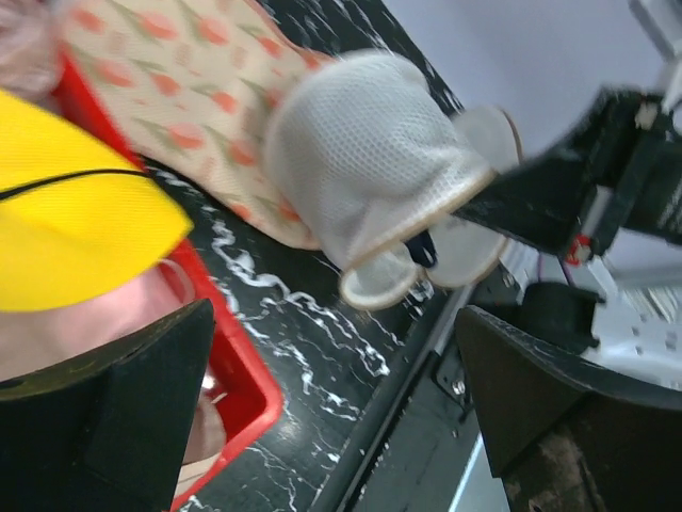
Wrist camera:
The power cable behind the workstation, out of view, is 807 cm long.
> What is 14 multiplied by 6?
14 multiplied by 6 is 84.
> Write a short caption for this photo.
Robot grippers work around soft items and a red container on a dark marbled surface.
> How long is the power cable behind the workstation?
807 cm
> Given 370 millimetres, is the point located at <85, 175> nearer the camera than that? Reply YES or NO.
YES
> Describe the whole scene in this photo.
A black surface with white marble-like veins holds a red open container, a cream cloth with an orange and green pattern, and a white mesh item with tan edging. A yellow item with a thin black line across it is at the left, by the container. Dark gripper fingers show at the bottom, and black mechanical parts reach in from the right.
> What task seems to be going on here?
Robotic handling of soft items
